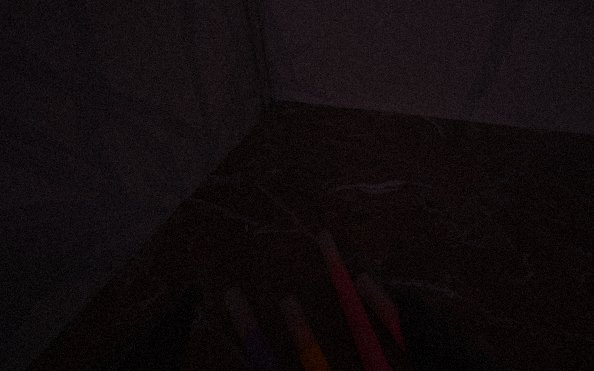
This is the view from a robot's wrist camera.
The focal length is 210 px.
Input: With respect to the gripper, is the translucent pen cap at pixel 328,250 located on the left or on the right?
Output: right
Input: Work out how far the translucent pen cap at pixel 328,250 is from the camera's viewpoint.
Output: 7.5 inches
